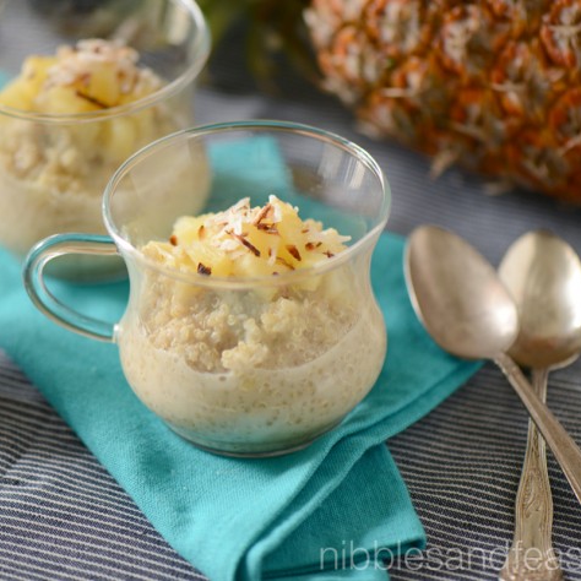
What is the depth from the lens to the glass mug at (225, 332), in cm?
44.4
